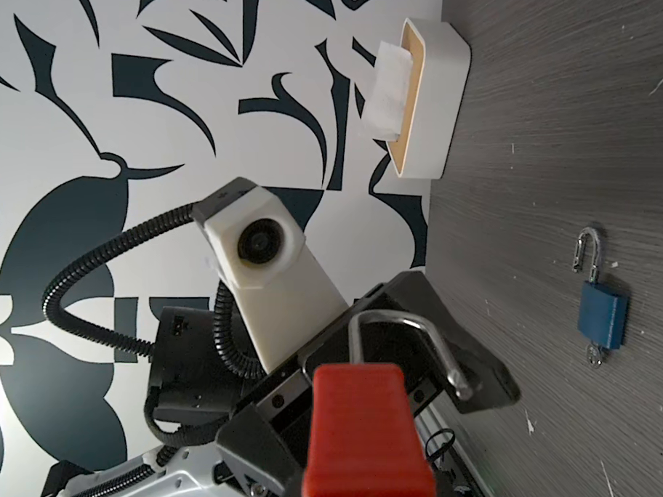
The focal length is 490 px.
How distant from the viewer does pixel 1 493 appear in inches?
30.85

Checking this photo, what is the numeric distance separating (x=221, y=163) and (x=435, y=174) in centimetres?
31.9

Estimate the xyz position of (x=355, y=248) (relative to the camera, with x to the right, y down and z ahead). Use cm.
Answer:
(4.0, -0.1, 79.6)

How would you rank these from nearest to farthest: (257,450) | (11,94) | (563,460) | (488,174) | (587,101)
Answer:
(257,450) < (587,101) < (563,460) < (488,174) < (11,94)

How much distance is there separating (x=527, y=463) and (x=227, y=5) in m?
0.667

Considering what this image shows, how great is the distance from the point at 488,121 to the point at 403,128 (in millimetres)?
147

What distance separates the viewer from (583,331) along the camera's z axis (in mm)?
343

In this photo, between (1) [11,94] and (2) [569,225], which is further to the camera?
(1) [11,94]

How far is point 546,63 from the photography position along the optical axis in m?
0.413

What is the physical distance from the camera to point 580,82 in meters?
0.367

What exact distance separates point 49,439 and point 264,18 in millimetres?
667

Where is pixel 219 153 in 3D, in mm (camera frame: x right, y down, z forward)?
(-166, -135, 742)

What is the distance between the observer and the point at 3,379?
2.474 ft

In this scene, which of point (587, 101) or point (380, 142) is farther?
point (380, 142)

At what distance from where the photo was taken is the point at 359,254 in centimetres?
79.9

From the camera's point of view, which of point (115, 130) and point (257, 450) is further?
point (115, 130)

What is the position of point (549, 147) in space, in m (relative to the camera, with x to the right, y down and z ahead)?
(0.191, -0.083, 0.410)

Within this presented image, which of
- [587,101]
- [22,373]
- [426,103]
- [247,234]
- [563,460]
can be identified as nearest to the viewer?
[247,234]

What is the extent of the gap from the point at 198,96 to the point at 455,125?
0.375 m

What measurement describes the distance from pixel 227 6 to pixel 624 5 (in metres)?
0.555

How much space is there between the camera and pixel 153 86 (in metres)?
0.715

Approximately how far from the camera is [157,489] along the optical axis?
39.2cm

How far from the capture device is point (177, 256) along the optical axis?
755 mm
